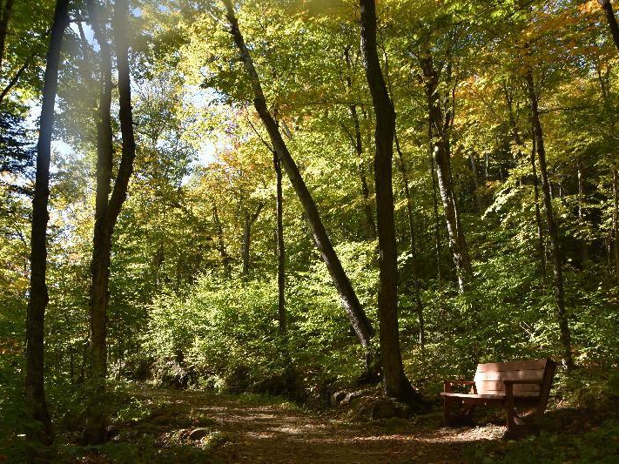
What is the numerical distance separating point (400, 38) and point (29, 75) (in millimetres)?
8211

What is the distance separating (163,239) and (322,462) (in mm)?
19587

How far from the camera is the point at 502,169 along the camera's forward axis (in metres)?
25.5

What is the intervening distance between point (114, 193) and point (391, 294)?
506 cm

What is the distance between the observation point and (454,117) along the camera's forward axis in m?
10.8

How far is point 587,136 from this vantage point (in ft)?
38.2

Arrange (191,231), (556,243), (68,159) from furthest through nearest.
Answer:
(191,231) > (68,159) > (556,243)

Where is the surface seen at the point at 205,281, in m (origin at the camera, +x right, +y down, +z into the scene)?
(-4.15, 1.97, 17.07)

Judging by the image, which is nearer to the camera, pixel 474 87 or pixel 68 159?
pixel 474 87

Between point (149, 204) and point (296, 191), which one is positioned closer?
point (296, 191)

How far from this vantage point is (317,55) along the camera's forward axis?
40.5 feet

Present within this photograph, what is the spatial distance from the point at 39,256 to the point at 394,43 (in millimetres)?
7892

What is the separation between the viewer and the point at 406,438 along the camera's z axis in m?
6.10

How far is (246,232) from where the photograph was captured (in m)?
21.8

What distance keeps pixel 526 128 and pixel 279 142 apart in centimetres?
627

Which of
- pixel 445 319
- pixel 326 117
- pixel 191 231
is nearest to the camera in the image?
pixel 445 319

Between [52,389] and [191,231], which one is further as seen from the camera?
[191,231]

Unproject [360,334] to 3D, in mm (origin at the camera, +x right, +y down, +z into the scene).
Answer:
(1117, 2226, 9178)

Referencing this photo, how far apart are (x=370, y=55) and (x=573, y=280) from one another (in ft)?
26.8

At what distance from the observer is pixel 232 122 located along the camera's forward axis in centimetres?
1403

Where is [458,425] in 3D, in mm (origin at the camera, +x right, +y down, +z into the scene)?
(2285, 2964, 6445)

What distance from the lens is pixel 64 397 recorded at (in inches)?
249

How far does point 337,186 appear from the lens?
47.7 feet
